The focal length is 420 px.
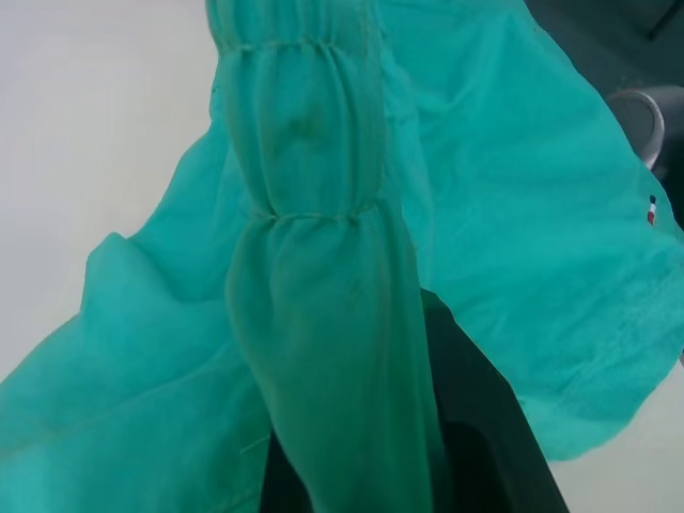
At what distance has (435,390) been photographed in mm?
61

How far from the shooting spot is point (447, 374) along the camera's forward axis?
6.2 centimetres
